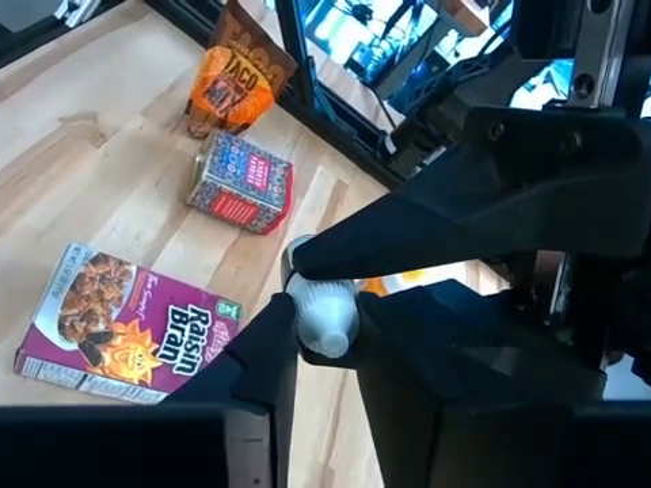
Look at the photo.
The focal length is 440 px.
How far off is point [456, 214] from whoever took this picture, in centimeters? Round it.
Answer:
11 centimeters.
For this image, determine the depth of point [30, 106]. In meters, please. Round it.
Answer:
0.33 meters.
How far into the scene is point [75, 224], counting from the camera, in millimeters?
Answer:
307 millimeters.
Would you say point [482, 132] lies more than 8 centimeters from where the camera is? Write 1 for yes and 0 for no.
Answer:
1
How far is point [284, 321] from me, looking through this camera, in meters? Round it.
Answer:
0.09 meters.
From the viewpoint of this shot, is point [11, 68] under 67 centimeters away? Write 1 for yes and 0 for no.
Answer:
1
